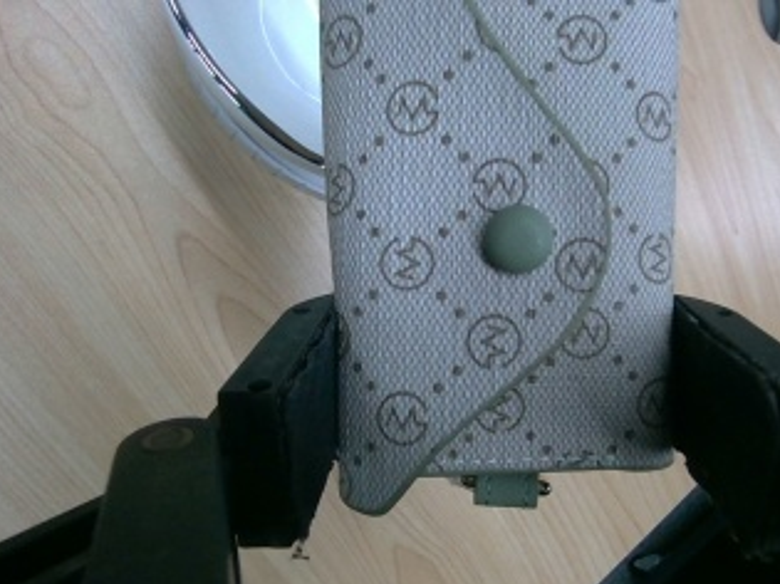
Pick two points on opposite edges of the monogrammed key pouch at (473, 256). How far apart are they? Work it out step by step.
Physical size ≈ 5.4 cm
Opposite edges: (333, 256), (669, 256)
Size in pixels = 669 − 333 = 336 px
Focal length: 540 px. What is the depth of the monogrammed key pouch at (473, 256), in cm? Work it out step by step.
Distance = focal length × physical size ÷ size in pixels = 540 × 5.4 ÷ 336 = 8.7 cm
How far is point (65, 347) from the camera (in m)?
0.196
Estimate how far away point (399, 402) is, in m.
0.086
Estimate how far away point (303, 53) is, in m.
0.216
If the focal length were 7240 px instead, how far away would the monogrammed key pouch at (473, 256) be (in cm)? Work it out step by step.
Distance = focal length × physical size ÷ size in pixels = 7240 × 5.4 ÷ 336 = 116.4 cm
